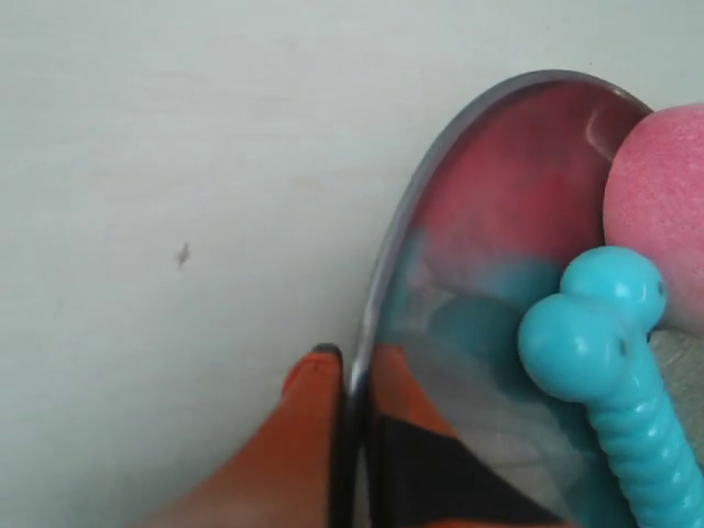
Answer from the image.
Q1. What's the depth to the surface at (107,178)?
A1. 157 mm or so.

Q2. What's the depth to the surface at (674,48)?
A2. 362 mm or so.

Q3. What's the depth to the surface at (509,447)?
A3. 154 mm or so.

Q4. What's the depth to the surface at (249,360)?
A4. 162 mm or so.

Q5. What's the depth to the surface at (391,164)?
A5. 211 mm or so.

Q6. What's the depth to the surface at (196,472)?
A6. 146 mm or so.

